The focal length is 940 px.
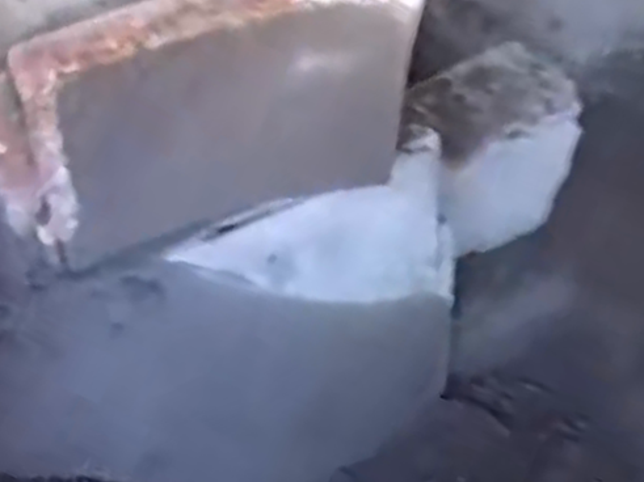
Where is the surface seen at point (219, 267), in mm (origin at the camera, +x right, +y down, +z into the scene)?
(-122, 32, 1114)

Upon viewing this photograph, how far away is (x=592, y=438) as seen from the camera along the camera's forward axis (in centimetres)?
151.1

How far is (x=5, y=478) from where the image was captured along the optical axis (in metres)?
1.092

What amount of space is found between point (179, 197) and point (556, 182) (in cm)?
67.3

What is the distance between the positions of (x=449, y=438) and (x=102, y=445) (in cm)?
57.5

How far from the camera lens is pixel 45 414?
1090 millimetres

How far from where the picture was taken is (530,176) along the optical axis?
56.33 inches

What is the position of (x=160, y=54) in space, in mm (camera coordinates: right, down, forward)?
(-152, -176, 879)

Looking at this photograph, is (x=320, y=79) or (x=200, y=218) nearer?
(x=320, y=79)

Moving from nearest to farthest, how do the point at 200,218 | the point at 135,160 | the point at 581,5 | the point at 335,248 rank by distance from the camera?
the point at 135,160
the point at 200,218
the point at 335,248
the point at 581,5

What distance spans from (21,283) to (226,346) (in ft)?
1.019

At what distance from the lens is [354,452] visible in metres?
1.407

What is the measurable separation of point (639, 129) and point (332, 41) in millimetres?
1062

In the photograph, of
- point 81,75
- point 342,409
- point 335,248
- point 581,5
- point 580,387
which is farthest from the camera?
point 581,5

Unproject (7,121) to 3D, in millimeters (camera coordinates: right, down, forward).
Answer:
(-284, -108, 831)

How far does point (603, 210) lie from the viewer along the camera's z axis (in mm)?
1861

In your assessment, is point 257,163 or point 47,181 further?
point 257,163

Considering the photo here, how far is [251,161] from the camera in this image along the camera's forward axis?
1.043 meters

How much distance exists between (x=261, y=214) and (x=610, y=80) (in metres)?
1.043

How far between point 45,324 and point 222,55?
1.196 feet

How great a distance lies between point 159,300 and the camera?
1.109 m

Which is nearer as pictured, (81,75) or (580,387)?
(81,75)

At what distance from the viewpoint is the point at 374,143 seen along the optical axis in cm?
106.7
